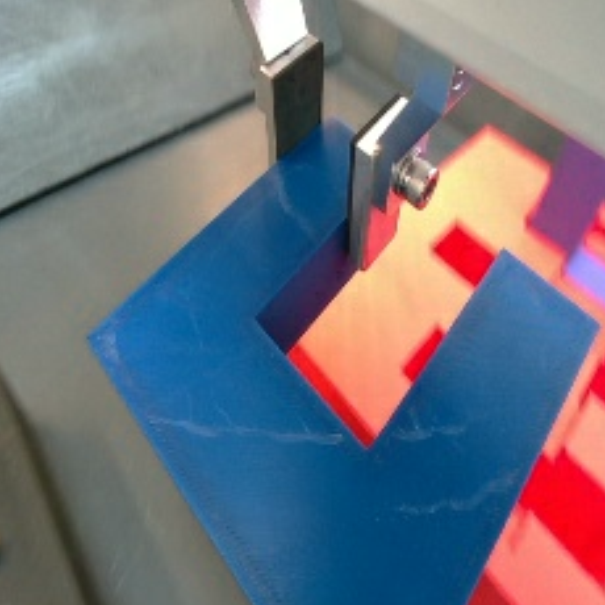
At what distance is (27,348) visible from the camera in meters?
0.26

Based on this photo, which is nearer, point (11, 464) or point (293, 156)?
point (293, 156)

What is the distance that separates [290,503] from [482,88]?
1.310 feet

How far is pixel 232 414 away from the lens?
107mm

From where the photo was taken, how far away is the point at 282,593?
90mm

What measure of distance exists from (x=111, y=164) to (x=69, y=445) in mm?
202

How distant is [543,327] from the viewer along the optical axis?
0.378 ft

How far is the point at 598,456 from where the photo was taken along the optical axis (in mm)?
187

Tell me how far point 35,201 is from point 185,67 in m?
0.16

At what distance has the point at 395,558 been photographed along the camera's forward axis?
3.60 inches

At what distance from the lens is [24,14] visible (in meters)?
0.33

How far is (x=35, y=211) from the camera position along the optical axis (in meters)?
0.32

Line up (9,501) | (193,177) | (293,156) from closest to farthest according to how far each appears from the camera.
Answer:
(293,156)
(9,501)
(193,177)

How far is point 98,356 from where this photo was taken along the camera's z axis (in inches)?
4.61

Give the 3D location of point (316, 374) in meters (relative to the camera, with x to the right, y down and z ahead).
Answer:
(0.007, 0.027, 0.209)

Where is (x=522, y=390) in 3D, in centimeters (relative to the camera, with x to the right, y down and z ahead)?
(5.8, 1.7, 10.7)

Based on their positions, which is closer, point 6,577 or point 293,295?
point 293,295

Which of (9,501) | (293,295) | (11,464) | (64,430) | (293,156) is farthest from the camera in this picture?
(64,430)

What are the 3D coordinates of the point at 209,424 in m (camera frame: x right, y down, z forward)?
(-0.024, 0.023, 0.106)

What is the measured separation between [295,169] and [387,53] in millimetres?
369

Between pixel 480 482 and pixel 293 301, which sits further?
pixel 293 301

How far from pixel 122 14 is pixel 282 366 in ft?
1.18

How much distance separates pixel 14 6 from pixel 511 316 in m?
0.40
